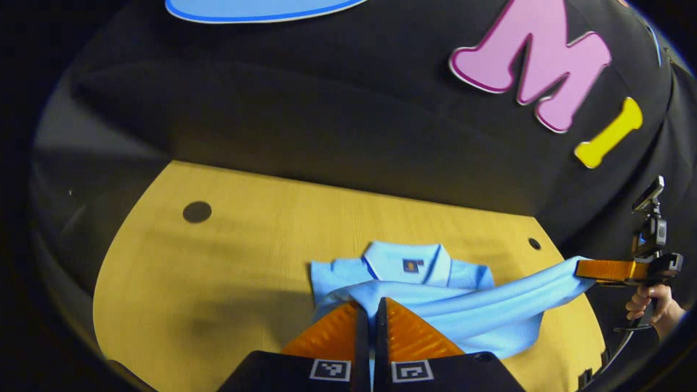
### Need depth of point x=263, y=244 from the camera. Give it in millimeters. Reply in plain English.
Around 350 mm.

### Tell me how far into the scene the collar seen at x=407, y=262 sits, measured from the camera. Give it in millimeters. Reply in plain English.
Around 380 mm.

### Is the separation between point x=257, y=180 and the camera under 600 mm?
Yep

### Estimate depth: point x=264, y=347. Give it in millimeters. Reply in plain English.
It's 221 mm away.

### Let me know whether the wooden worktop seen at x=238, y=278 is farther from the camera than 650 mm.
Nope

### distance camera point x=563, y=108
Give it in millimeters. Reply in plain English.
Maybe 251 mm.

### I'm trying to figure out if point x=319, y=194 or point x=219, y=67 is closer to the camera. Which? Reply in plain English.
Point x=219, y=67.

### From this vantage point, how far off is point x=480, y=142 in millimeters? Reply in plain English.
The depth is 358 mm.

